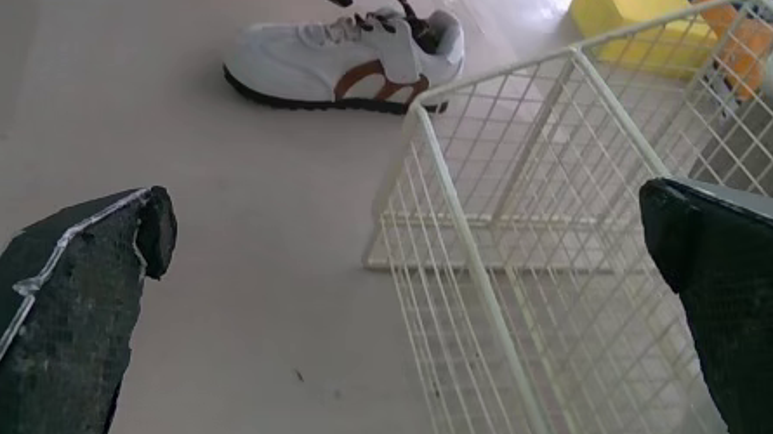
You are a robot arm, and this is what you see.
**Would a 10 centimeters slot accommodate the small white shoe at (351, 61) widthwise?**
Yes

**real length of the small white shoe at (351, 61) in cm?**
15.8 centimeters

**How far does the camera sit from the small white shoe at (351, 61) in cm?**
42.9 centimeters

